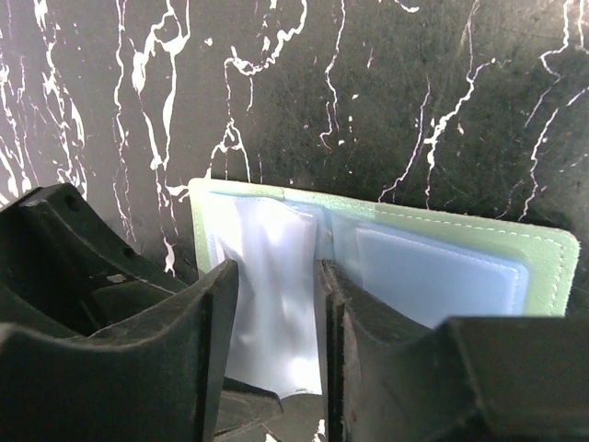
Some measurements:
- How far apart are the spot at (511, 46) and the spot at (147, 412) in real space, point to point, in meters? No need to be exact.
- 0.12 meters
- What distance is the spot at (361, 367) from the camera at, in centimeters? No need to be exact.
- 7 centimeters
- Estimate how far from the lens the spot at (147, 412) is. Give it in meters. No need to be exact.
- 0.06 meters
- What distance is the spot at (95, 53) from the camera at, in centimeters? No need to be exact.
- 21 centimeters
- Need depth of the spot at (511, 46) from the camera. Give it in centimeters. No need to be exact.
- 9 centimeters
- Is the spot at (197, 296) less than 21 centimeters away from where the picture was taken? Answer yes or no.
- Yes
